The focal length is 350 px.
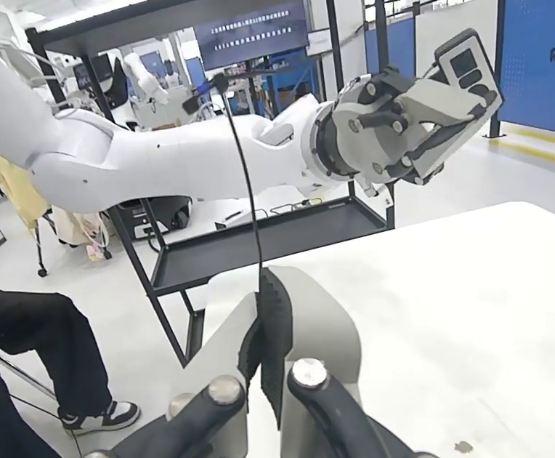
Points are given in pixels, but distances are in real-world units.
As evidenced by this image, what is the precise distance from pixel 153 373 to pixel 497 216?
108.7cm

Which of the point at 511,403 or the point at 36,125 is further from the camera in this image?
the point at 36,125

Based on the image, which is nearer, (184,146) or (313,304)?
(313,304)

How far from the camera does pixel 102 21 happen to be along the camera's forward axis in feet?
2.54

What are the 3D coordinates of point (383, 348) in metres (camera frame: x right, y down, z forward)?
(0.119, 0.140, 0.389)

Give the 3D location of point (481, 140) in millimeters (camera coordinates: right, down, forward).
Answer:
(1536, -652, 2735)

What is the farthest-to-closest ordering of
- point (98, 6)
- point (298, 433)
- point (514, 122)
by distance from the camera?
point (98, 6) → point (514, 122) → point (298, 433)

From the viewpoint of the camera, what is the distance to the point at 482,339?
371 mm

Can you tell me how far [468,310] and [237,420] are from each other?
0.42 m

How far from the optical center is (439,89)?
225 millimetres

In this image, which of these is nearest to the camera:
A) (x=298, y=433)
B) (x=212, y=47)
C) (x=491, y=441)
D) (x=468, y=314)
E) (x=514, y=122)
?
(x=298, y=433)

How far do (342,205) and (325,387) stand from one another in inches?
44.31

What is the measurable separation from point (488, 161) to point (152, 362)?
2363 millimetres

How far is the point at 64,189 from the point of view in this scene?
1.423ft

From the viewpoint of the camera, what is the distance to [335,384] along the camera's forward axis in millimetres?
76

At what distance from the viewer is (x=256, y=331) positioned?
0.10m

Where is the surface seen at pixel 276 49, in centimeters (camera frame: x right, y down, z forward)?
(-2.7, -143.6, 302.7)

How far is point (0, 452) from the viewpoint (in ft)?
2.09

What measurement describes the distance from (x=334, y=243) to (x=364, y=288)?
1.540 ft

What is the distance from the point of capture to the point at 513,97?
92.58 inches

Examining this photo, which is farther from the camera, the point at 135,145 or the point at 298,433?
the point at 135,145

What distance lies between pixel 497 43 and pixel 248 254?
2356mm

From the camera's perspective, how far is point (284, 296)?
9.7 cm
